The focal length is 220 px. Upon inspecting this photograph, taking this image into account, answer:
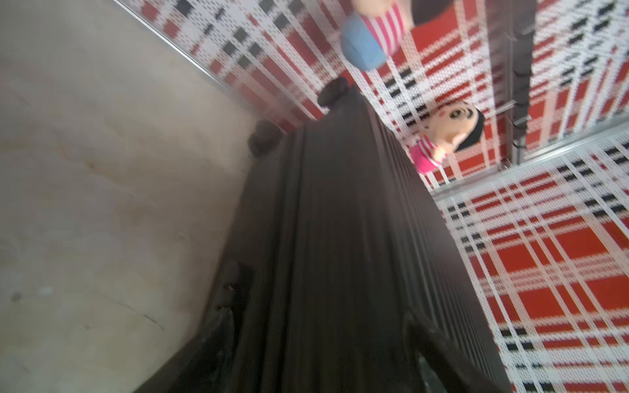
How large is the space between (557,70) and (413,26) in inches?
15.94

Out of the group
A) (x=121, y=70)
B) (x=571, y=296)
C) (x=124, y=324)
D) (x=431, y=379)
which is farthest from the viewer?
(x=571, y=296)

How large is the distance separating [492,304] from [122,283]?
0.850 meters

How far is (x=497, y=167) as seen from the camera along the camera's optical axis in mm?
727

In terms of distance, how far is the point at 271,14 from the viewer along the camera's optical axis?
359mm

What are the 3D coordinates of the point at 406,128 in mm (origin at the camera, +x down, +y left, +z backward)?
(-163, -237, -587)

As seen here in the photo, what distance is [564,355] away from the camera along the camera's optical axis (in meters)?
0.529

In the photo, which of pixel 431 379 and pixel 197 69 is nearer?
pixel 431 379

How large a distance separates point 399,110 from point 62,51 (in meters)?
0.557

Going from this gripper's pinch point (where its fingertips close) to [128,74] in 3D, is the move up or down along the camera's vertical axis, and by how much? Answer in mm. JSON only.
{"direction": "up", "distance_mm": 186}

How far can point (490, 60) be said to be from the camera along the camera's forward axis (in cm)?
44.0

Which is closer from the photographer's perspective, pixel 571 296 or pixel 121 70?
pixel 121 70

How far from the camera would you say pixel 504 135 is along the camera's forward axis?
0.619 meters

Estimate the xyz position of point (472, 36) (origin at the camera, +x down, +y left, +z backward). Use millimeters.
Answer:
(-269, -283, -402)

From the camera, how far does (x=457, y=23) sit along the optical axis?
38.4 cm

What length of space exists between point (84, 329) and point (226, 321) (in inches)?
6.48

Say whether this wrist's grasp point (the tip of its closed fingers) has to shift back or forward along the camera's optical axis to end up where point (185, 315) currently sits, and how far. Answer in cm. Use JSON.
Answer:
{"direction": "forward", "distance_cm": 12.5}

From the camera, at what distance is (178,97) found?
31.3 cm

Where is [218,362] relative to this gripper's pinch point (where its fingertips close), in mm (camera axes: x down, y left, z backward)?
(8, 37, 13)

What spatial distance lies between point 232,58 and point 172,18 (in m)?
0.097

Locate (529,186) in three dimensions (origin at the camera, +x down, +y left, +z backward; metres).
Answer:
(-0.022, -0.654, -0.679)

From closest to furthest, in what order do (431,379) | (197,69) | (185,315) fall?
(431,379)
(185,315)
(197,69)

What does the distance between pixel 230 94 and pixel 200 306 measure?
332 millimetres

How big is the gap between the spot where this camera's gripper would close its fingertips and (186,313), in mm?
192

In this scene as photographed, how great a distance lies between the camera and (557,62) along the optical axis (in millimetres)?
444

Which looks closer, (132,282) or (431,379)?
(431,379)

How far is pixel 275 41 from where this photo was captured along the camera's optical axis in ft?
1.288
